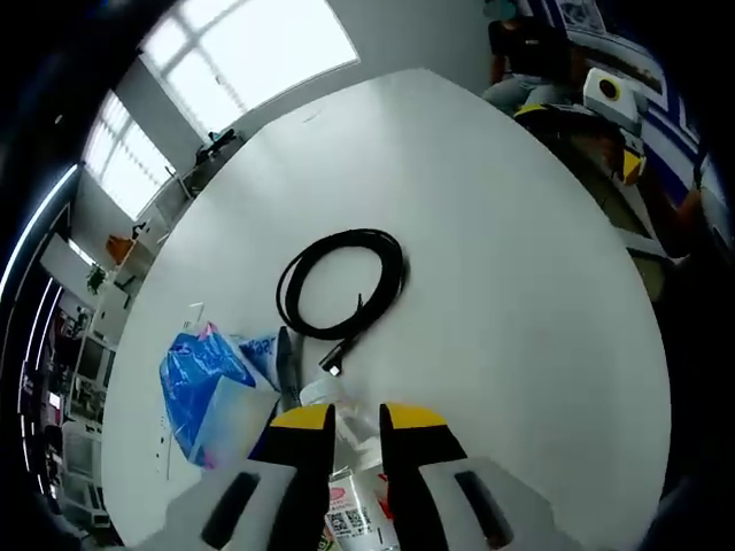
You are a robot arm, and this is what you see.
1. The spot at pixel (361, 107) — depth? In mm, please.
638
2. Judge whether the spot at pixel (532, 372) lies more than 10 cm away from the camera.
Yes.
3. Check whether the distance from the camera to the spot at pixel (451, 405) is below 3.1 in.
No.
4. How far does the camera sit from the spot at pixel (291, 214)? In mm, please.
373
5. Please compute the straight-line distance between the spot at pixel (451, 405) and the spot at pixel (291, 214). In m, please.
0.354
